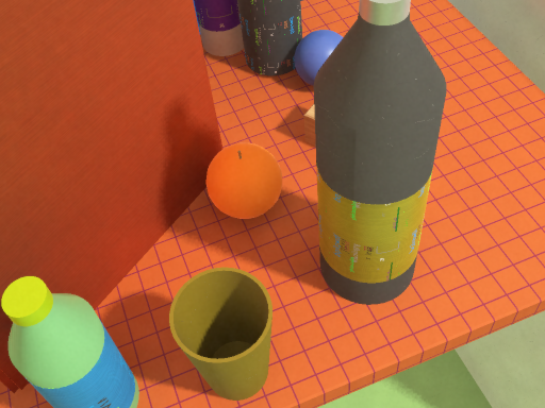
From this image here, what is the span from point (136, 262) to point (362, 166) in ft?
0.960

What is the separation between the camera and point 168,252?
65.2 centimetres

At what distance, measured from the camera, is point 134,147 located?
0.559m

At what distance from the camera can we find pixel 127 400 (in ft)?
1.764

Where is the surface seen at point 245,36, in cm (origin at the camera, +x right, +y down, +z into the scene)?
(-3.2, -19.8, 75.6)

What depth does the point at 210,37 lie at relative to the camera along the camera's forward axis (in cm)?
80.1

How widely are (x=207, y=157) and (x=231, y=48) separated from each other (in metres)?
0.207

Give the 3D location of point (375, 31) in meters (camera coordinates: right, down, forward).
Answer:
(0.061, -0.103, 0.387)

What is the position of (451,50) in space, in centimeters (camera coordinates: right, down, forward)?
(21.7, -18.7, 79.4)

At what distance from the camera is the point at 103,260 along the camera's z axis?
1.956 ft

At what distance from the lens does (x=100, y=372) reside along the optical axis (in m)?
0.479

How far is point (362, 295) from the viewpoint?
59.2 cm

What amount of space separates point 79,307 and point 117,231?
143mm

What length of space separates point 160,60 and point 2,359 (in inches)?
11.09

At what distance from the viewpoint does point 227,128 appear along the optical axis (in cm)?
74.7

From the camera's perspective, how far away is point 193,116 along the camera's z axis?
24.22 inches
